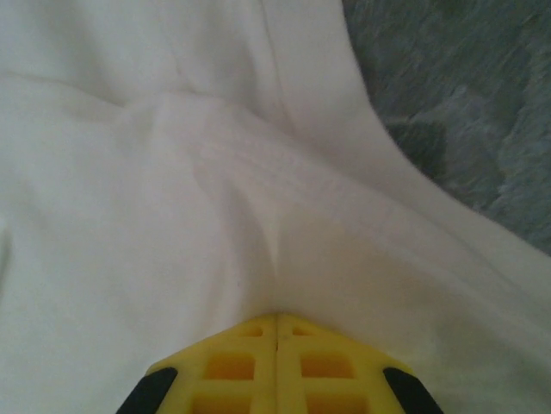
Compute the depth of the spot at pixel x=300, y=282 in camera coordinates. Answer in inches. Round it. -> 4in.
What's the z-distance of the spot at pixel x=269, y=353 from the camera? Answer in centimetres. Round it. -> 7cm.
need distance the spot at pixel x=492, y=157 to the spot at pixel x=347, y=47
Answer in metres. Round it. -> 0.05m.
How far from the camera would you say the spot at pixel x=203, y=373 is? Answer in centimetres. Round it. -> 6cm.
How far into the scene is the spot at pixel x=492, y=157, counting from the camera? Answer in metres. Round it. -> 0.09m.
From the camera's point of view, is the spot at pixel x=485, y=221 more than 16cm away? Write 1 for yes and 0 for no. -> 0
